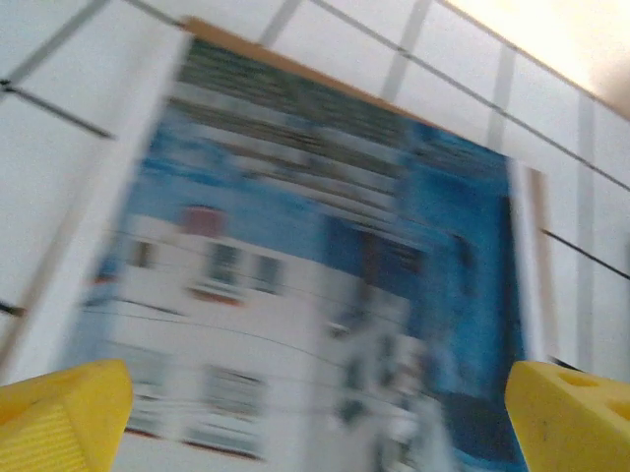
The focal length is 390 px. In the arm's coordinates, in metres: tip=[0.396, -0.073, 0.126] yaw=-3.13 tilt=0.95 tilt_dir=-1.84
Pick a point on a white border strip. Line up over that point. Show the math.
White border strip: at (42, 334)
Spot straight below the gripper: (232, 399)
Gap right in the image ≈ -0.087 m
Gap up in the image ≈ 0.024 m
Image right, in the arm's axes = (cos(yaw), sin(yaw)) = (cos(-3.13), sin(-3.13)) = (-1.000, -0.012)
Image up, in the arm's axes = (-sin(yaw), cos(yaw)) = (0.012, -1.000)
Move = gap right × image right + gap up × image up = -0.087 × (-1.000, -0.012) + 0.024 × (0.012, -1.000) = (0.087, -0.023) m
Goal = tip + move = (0.396, -0.073) + (0.087, -0.023) = (0.483, -0.096) m
Distance to move = √(0.087² + (-0.023)²) = 0.090 m
Lined up before moving (within 0.02 m)? 0.090 ≥ 0.02, so no
